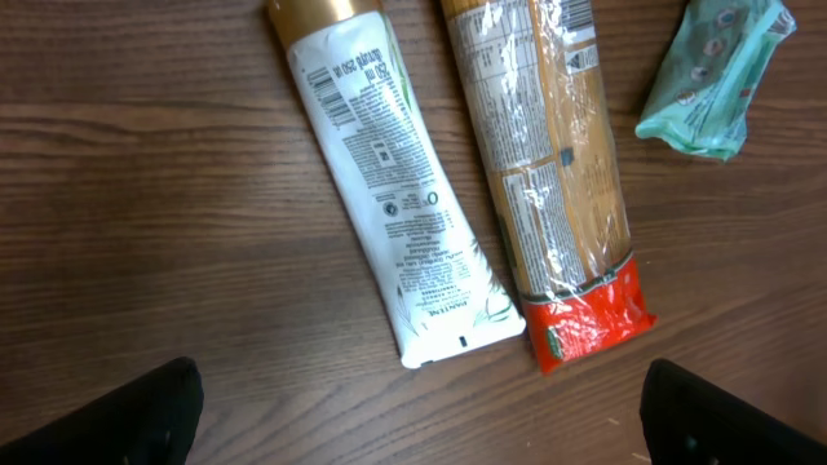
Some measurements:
[INFO] the tube lateral position vs fingertips: Left by 0.010 m
[INFO] the tube approach depth from the fingertips: 0.122 m
